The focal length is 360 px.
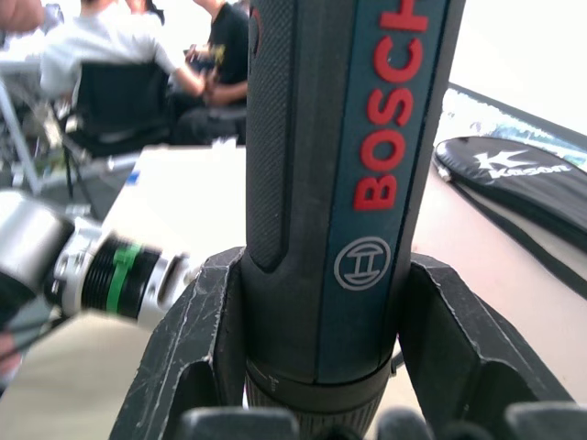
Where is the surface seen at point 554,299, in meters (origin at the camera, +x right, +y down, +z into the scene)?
(0.272, 0.087, 0.379)

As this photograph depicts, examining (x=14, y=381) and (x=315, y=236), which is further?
(x=14, y=381)

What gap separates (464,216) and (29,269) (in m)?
0.51

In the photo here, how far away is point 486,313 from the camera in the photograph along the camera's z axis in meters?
0.07

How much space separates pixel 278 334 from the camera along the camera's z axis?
7.5 centimetres

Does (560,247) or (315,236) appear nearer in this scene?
(315,236)

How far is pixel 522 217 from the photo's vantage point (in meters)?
0.51

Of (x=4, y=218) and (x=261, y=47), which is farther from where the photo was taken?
(x=4, y=218)

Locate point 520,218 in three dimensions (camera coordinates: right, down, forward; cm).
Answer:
(31.6, 0.2, 50.7)

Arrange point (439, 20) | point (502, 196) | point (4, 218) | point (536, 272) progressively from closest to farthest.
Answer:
point (439, 20) → point (4, 218) → point (536, 272) → point (502, 196)

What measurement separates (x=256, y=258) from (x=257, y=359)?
0.03m

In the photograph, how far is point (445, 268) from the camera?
7.6 centimetres

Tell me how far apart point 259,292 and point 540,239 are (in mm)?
506

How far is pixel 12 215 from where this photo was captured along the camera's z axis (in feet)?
0.79

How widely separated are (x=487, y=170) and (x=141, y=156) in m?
0.60

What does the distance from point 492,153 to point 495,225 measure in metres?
0.20

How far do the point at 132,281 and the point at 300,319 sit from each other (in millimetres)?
208

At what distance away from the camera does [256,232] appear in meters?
0.07

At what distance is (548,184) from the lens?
0.54 m

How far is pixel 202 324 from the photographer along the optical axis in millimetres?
62

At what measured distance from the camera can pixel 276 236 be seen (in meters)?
0.07

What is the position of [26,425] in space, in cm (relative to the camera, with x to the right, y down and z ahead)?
(-19.3, 14.8, 25.3)

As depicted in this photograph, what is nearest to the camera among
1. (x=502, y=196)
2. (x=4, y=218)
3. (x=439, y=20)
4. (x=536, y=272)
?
(x=439, y=20)
